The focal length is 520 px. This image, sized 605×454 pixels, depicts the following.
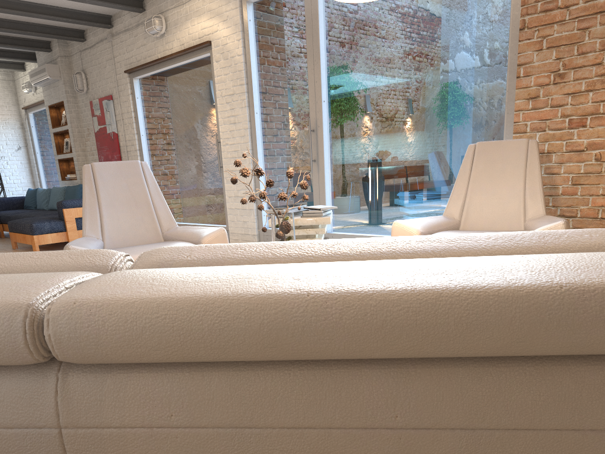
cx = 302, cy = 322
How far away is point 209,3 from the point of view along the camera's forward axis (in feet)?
18.6

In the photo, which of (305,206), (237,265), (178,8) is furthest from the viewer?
(178,8)

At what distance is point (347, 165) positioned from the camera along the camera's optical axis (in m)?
4.99

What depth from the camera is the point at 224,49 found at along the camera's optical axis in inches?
224

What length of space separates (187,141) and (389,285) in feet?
22.1

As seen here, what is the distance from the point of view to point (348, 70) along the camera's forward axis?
15.5 ft

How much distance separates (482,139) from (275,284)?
3.90m

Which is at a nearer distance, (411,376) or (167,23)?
(411,376)

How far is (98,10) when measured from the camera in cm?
688

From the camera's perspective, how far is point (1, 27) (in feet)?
23.1

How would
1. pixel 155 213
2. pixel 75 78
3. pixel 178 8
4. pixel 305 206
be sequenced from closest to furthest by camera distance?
1. pixel 155 213
2. pixel 305 206
3. pixel 178 8
4. pixel 75 78

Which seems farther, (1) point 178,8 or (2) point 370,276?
(1) point 178,8

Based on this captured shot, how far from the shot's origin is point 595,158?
3.41m

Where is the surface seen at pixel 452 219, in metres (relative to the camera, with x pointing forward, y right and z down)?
(3.58, 1.04, -0.72)

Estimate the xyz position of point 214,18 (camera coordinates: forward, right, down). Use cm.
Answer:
(569, -98, -336)

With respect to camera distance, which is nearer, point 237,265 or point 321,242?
point 237,265

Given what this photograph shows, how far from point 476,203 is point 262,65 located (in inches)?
125

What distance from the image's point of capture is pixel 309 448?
677mm

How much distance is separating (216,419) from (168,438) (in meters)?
0.07

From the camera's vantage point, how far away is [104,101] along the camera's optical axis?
777cm

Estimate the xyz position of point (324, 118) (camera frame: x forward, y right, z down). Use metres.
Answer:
(5.01, 0.21, -1.99)

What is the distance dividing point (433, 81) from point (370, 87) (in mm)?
644

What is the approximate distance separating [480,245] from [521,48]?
3486 mm
